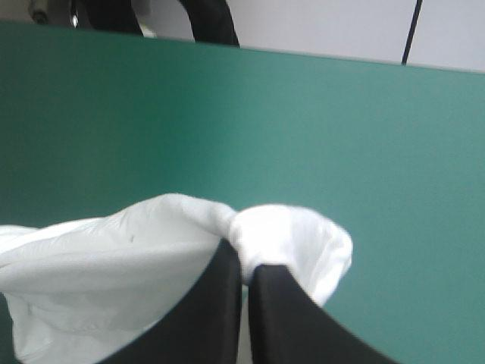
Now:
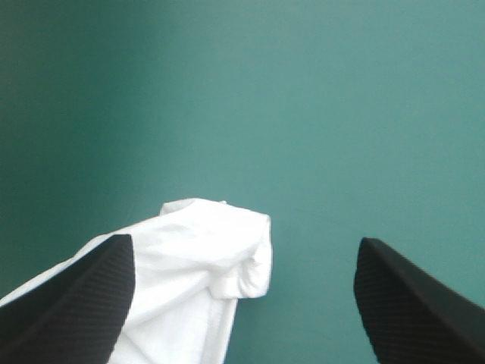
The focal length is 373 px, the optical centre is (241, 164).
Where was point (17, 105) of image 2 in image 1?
[177, 160]
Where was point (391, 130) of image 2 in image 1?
[387, 178]
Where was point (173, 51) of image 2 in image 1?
[260, 134]
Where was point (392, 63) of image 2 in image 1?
[387, 141]
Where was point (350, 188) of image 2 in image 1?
[363, 209]
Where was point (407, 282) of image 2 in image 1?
on the gripper
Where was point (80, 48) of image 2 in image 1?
[211, 132]
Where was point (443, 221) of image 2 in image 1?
[422, 231]
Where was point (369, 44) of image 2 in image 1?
[373, 131]
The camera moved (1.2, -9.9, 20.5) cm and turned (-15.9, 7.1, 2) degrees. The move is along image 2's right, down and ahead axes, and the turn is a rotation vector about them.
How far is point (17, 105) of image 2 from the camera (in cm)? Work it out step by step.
Match in image 1: (177, 160)
Lens distortion: small
Without the rotation = (177, 160) rotated by (15.9, -7.1, -2) degrees = (122, 55)
Parallax in x = 122 - 17 = 105 px
Pixels from centre = 122 - 241 = -119 px
Depth = (focal length · move right - pixels from centre · move ahead) / parallax = (373 · 1.2 - (-119) · 20.5) / 105 = (447.6 - (-2439.5)) / 105 = 2887.1 / 105 = 27.5 cm
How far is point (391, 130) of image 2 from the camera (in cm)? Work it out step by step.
Match in image 1: (387, 178)
Lens distortion: small
Without the rotation = (387, 178) rotated by (15.9, -7.1, -2) degrees = (338, 70)
Parallax in y = 70 - 130 = -60 px
Pixels from centre = 70 - 164 = -94 px
Depth = (focal length · move down - pixels from centre · move ahead) / parallax = (373 · (-9.9) - (-94) · 20.5) / (-60) = (-3692.7 - (-1927)) / (-60) = -1765.7 / (-60) = 29.4 cm
